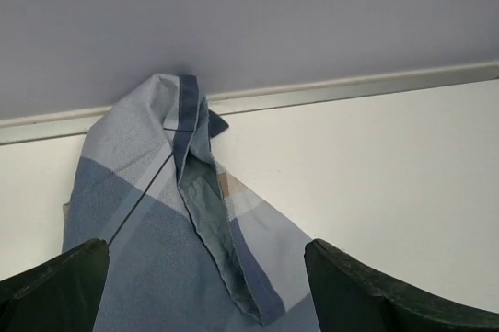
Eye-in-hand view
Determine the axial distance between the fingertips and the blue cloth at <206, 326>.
approx. 6.2cm
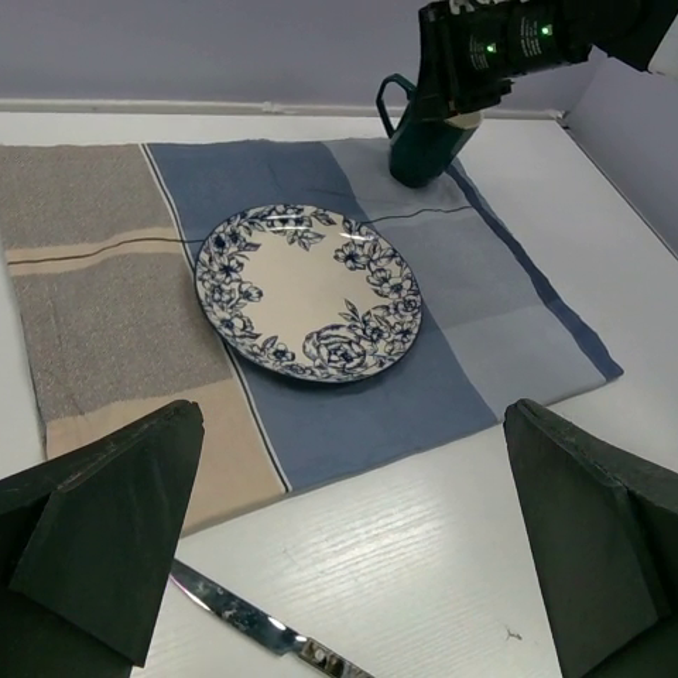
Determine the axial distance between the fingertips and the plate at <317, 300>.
approx. 28.5cm
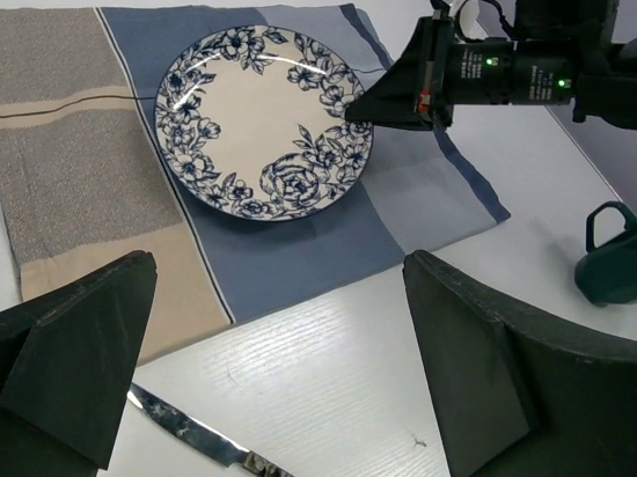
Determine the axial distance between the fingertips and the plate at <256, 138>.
approx. 26.2cm
